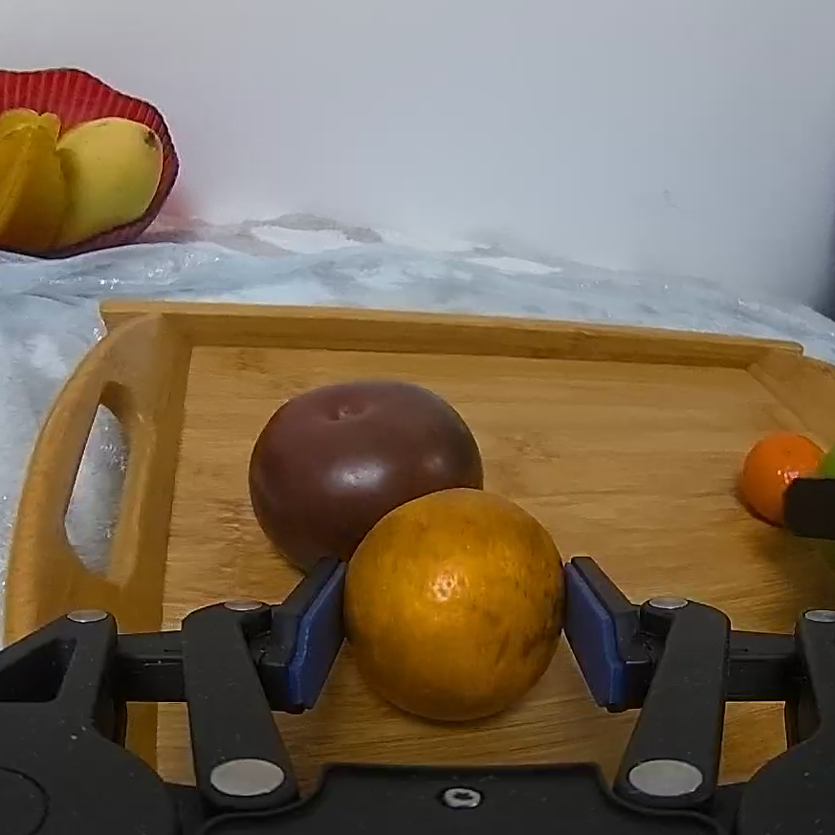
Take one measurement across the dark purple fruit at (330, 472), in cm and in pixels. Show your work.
True span: about 6.3 cm
Endpoints: (254, 514), (452, 407)
Span in pixels = sqrt((452 - 254)^2 + (514 - 407)^2) = 225 px
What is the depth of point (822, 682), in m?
0.075
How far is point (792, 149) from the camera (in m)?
0.697
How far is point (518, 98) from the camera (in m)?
0.621
